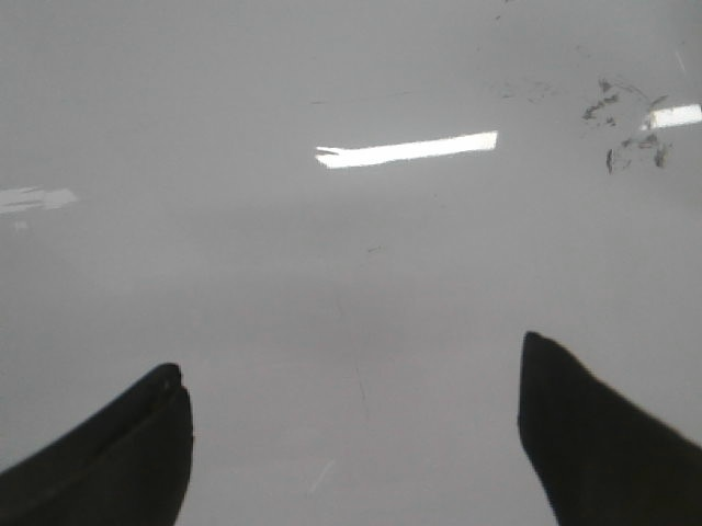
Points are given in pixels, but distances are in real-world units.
The spot at pixel (646, 233) and the spot at pixel (475, 491) sit about 0.208 metres from each other.
As the crow flies, the spot at pixel (40, 196) to the spot at pixel (564, 298) is 0.354 metres.
The camera is separated from the spot at pixel (564, 298) by 0.357 metres.
The range from the camera to the spot at pixel (587, 312) is 0.357 metres.
The spot at pixel (404, 45) is at a depth of 0.341 metres.
The spot at pixel (475, 491) is at a depth of 0.378 metres.
The camera's distance to the spot at pixel (299, 415) comes out to 0.375 metres.
